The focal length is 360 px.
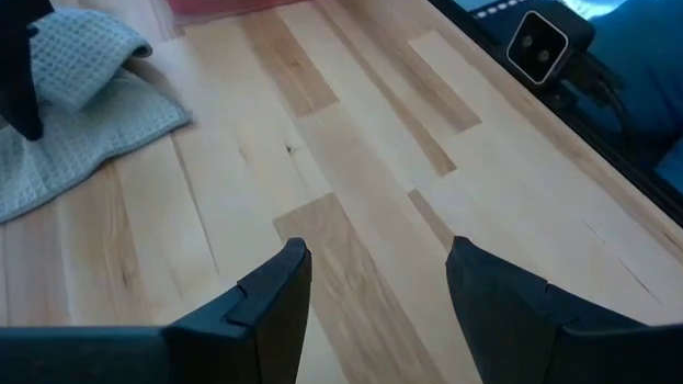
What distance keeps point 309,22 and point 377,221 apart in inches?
8.76

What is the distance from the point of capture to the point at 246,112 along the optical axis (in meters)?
0.29

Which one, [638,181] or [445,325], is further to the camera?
[638,181]

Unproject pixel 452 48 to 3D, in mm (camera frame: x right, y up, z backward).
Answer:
(100, 129, -320)

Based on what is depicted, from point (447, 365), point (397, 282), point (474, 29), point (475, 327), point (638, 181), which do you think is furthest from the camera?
point (474, 29)

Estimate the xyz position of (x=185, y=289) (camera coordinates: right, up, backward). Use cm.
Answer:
(-9.6, -6.0, -21.9)

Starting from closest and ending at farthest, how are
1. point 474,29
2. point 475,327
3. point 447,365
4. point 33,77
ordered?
point 475,327 < point 447,365 < point 33,77 < point 474,29

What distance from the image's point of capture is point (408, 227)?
0.767 feet

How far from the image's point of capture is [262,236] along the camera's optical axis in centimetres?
23.5

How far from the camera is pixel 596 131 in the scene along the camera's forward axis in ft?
0.87

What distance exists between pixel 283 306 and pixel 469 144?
0.23 m

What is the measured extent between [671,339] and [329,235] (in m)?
0.20

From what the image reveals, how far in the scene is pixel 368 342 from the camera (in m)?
0.20

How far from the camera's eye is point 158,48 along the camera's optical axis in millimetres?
336

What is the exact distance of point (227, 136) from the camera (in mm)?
279

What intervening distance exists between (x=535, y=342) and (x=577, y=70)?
262mm

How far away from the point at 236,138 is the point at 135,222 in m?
0.09

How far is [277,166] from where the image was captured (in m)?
0.26

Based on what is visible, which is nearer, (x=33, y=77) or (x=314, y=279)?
(x=314, y=279)

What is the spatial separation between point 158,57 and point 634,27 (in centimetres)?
69.5

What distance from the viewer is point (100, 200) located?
0.832 feet

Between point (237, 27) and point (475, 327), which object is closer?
point (475, 327)

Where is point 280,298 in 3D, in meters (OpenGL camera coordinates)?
(-0.012, -0.021, -0.071)
